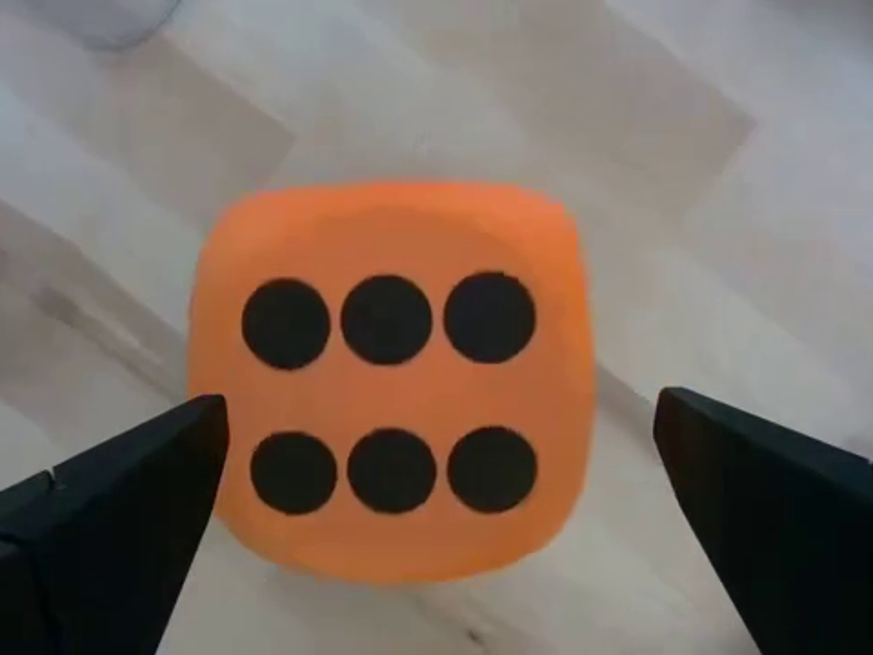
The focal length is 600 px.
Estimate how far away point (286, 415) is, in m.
0.106
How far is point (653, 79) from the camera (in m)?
0.178
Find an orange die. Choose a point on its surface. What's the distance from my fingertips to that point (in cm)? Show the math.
Where the fingertips would meet: at (456, 424), depth ≈ 10.9 cm
Orange die: at (391, 346), depth ≈ 10.5 cm
Ahead = object depth - fingertip depth = 10.5 - 10.9 = -0.4 cm
Right of the fingertips ≈ -1.2 cm
Down from the fingertips ≈ -1.4 cm
Total distance = √(ahead² + right² + down²) = √((-0.4)² + (-1.2)² + (-1.4)²) = 1.9 cm
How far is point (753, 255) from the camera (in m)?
0.181
